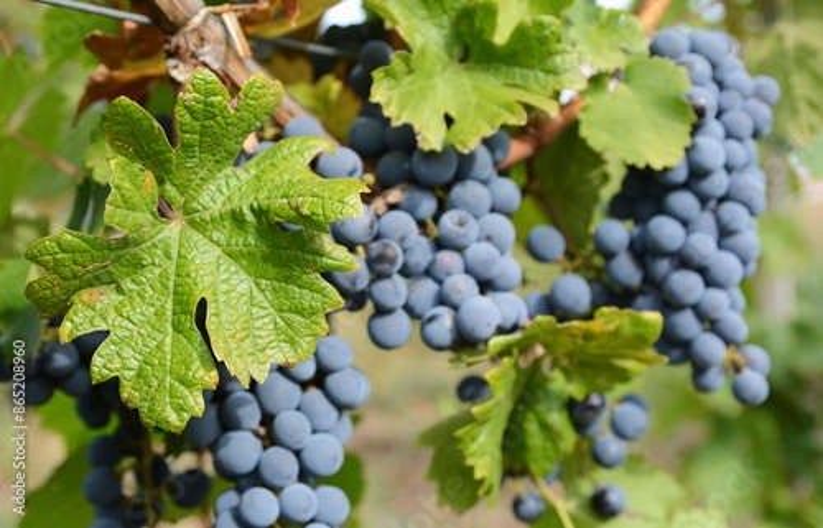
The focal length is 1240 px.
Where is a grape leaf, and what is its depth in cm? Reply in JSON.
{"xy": [198, 252], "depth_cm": 32.5}
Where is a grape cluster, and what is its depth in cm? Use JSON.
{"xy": [700, 219], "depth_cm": 40.5}
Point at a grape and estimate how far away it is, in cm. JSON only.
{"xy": [435, 166], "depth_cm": 36.5}
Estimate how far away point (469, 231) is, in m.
0.37
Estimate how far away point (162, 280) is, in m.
0.32
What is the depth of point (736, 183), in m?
0.41
